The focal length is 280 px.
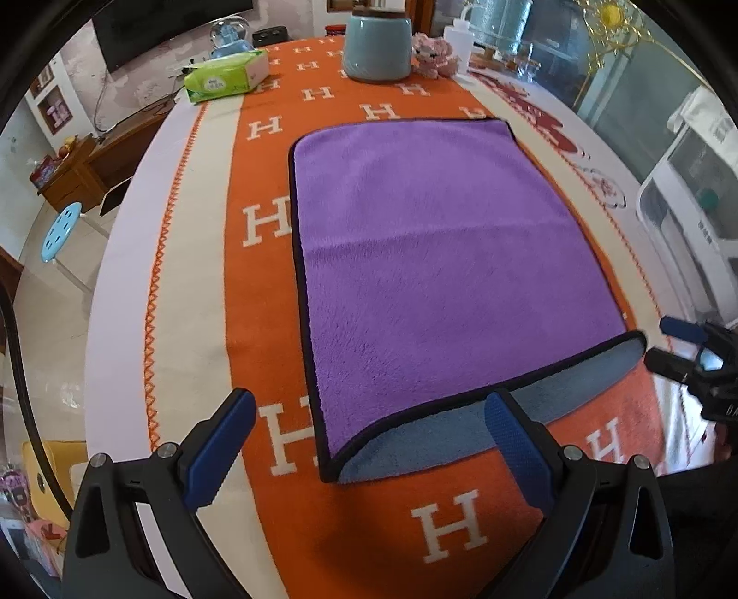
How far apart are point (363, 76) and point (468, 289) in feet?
1.297

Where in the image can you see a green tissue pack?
(226, 76)

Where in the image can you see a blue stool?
[60, 230]

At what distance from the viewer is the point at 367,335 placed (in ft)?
0.607

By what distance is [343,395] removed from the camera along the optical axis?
169mm

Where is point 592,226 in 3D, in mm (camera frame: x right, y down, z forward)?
(267, -103, 247)

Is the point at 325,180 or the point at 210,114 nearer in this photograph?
the point at 325,180

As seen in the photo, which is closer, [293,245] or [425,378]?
[425,378]

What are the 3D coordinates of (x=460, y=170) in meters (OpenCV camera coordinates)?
(0.095, -0.145, 0.254)

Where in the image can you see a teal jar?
(378, 41)

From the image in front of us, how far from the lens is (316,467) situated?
0.508 feet

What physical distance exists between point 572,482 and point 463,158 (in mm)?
304

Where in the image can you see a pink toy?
(433, 53)

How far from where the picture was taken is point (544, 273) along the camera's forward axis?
0.211 metres

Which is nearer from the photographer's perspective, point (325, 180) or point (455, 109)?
point (325, 180)

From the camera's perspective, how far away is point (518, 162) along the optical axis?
0.887 ft

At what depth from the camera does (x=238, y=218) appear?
0.747 feet

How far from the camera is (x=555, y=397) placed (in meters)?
0.161

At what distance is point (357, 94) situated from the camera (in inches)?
12.97

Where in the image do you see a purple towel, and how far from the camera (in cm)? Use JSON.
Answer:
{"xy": [433, 257], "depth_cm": 21.0}

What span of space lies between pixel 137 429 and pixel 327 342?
0.172 m

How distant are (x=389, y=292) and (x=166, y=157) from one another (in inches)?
14.46
